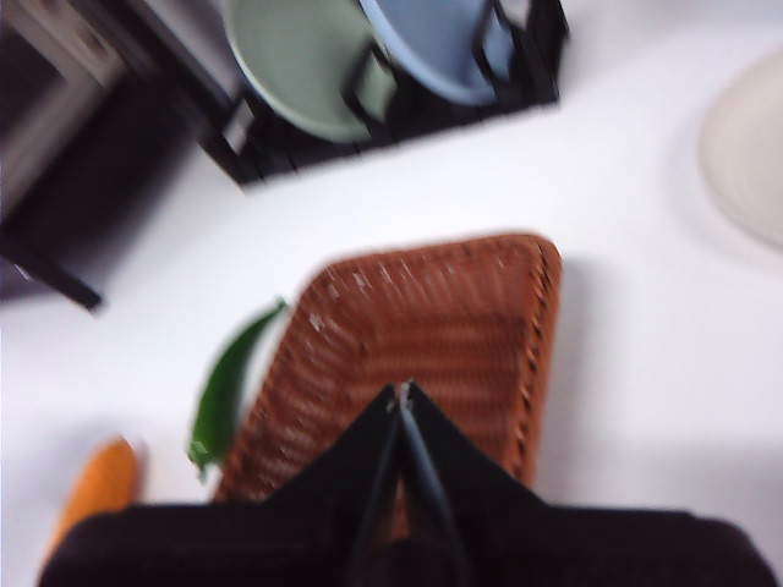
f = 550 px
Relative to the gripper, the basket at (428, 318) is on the right.
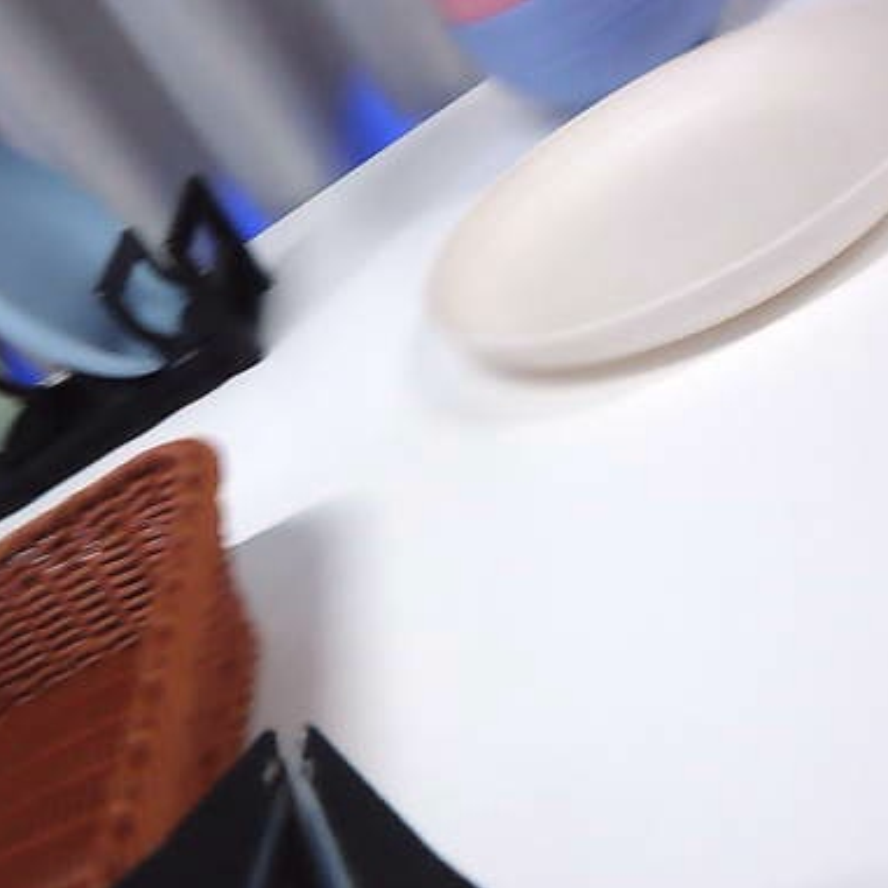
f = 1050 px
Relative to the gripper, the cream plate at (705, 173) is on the right.
